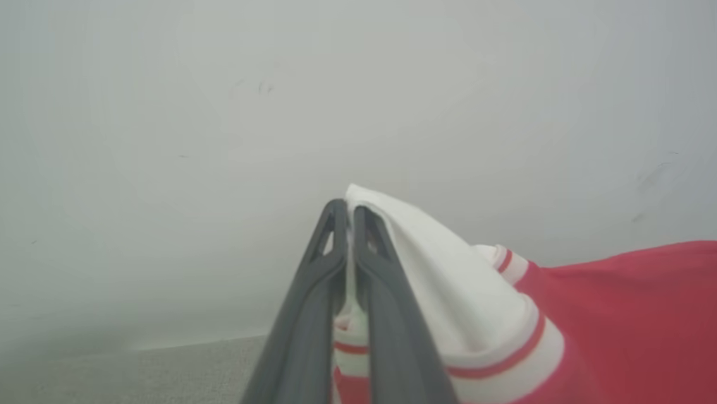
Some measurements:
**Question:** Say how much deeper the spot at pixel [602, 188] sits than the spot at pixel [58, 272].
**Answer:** around 8.7 cm

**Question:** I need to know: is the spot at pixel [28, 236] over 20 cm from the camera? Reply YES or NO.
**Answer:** YES

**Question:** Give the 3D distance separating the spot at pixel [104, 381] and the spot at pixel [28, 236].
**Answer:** around 29.5 cm

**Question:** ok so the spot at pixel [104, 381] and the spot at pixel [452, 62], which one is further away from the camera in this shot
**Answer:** the spot at pixel [452, 62]

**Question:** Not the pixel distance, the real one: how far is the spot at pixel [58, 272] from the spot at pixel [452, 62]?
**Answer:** around 65.4 cm

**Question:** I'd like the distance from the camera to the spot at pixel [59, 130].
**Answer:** around 42.0 cm

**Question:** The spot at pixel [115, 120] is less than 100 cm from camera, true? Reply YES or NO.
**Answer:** YES

